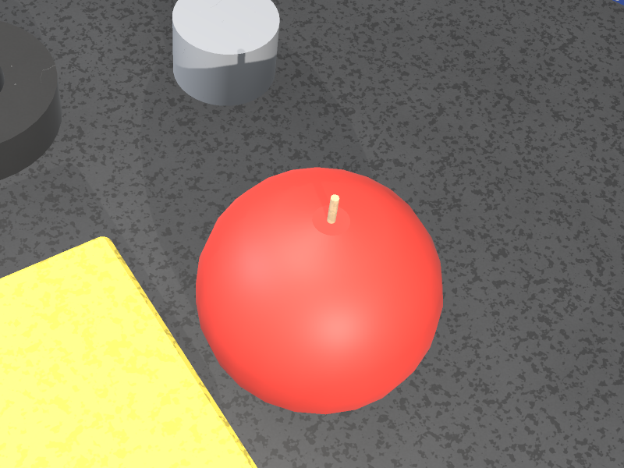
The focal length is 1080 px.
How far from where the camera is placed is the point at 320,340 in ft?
0.996

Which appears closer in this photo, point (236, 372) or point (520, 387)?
point (236, 372)

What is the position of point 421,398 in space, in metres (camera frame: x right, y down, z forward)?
(0.037, 0.055, 0.361)

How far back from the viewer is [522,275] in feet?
1.298

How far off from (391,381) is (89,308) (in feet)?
0.313

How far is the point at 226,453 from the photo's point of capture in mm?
308

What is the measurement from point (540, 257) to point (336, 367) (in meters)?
0.126

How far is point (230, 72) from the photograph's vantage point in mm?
419

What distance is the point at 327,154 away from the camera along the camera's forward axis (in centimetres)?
42.3

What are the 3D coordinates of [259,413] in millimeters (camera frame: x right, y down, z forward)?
(-17, 58, 352)

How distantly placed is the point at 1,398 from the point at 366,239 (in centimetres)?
11.5

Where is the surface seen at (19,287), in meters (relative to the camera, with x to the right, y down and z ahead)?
(-0.091, 0.017, 0.336)

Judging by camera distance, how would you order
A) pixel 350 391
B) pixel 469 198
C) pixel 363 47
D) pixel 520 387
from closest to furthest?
pixel 350 391 → pixel 520 387 → pixel 469 198 → pixel 363 47

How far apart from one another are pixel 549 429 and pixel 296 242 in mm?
115

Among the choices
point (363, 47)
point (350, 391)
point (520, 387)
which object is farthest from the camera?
point (363, 47)

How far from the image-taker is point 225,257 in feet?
1.036

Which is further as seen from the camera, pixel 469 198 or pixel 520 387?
pixel 469 198

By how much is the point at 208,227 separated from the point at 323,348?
0.347 ft

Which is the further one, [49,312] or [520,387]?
[520,387]

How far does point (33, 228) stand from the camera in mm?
388

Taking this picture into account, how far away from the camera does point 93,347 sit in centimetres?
32.5

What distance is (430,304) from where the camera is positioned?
0.320 m

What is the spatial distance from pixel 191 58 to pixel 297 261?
14.3 cm
